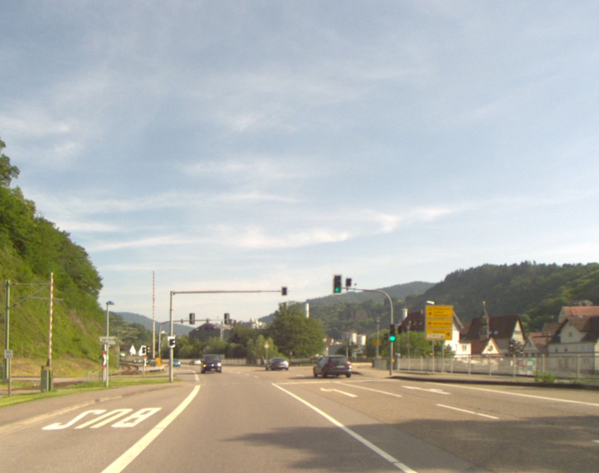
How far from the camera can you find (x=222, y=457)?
7358mm

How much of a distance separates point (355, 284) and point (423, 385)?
39.5 feet

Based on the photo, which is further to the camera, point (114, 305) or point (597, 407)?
point (114, 305)

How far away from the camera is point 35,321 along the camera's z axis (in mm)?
56532

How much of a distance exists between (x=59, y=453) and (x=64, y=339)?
61.3 meters

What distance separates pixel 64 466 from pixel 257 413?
275 inches

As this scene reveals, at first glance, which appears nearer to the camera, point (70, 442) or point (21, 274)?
point (70, 442)

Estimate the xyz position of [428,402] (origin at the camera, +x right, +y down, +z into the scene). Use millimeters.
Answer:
(4007, 5139, 14841)

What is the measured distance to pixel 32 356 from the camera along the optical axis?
4734 centimetres

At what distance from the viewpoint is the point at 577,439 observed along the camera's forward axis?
8468 millimetres

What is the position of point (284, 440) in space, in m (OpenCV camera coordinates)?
(-0.27, 3.86, 8.66)

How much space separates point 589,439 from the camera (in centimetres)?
856

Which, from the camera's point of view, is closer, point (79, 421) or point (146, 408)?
point (79, 421)

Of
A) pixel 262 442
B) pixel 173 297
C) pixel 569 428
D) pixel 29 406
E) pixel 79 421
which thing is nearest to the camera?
pixel 262 442

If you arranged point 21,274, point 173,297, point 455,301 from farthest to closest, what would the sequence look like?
1. point 21,274
2. point 455,301
3. point 173,297

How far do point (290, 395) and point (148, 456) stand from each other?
11013mm

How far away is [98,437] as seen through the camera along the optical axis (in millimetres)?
9281

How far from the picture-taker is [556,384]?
1890 cm

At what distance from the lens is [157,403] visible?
16.3 m

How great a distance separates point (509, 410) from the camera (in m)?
12.6

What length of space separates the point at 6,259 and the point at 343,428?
66880 millimetres

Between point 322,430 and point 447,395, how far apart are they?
8.48 m

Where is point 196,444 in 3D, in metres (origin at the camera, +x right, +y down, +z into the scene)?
(-1.98, 3.94, 8.53)
